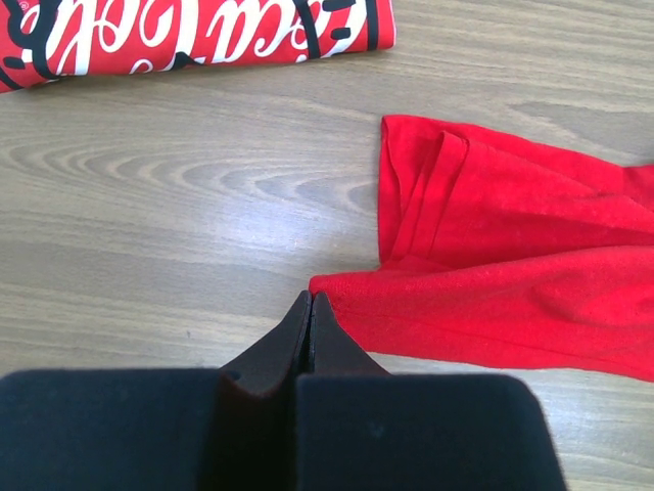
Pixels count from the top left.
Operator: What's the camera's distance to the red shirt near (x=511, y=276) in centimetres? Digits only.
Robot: 25.5
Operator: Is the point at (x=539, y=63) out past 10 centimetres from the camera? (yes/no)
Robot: Yes.
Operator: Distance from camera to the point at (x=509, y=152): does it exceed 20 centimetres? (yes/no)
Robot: Yes.
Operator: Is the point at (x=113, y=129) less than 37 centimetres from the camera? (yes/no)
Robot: Yes.
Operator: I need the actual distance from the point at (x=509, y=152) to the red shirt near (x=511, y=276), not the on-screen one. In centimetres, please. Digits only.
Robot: 8.4
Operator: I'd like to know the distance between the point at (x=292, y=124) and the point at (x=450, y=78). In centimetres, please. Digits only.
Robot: 11.3
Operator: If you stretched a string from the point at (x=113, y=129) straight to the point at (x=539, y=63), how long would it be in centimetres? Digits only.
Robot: 29.6
